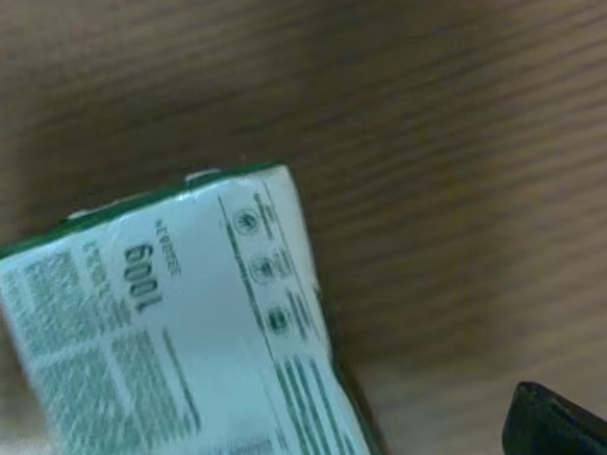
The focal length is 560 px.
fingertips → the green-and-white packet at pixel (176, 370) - 0.014 meters.
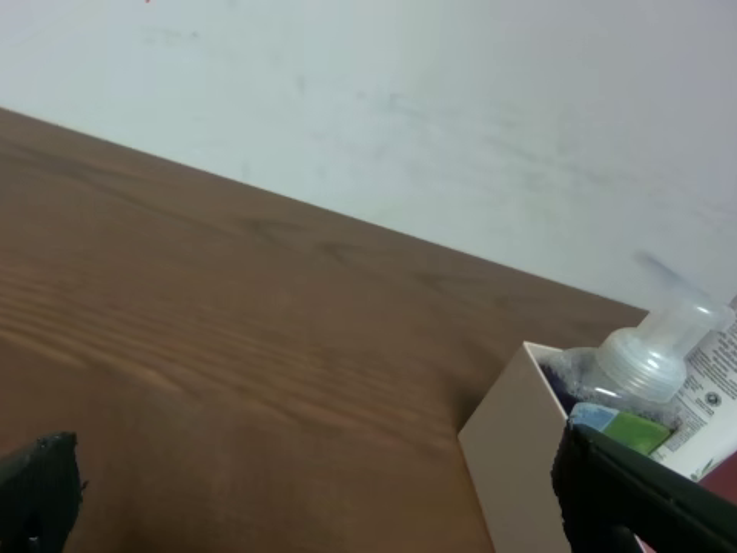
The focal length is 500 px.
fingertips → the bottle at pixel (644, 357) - 0.245 meters.
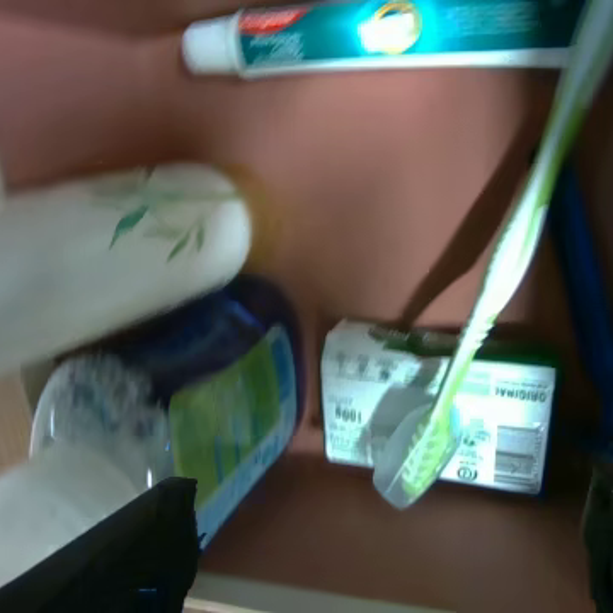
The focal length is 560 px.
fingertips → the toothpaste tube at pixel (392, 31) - 0.149 meters.
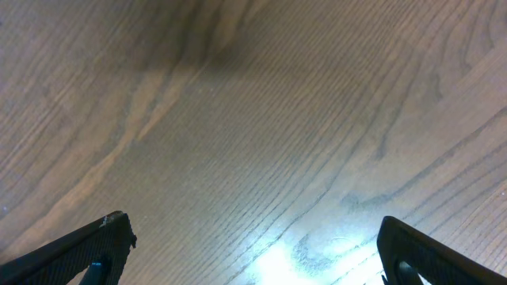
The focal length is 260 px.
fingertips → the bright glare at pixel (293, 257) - 0.180 meters.
